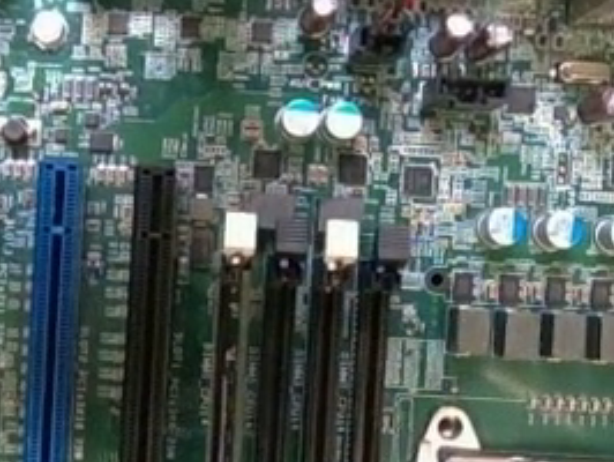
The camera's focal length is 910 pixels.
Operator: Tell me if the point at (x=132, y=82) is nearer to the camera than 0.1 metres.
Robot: nope
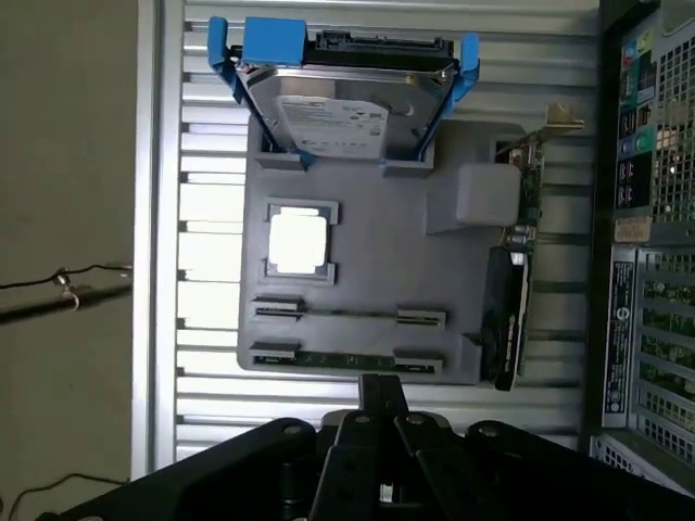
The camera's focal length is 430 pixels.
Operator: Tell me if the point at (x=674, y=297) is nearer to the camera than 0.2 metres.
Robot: nope
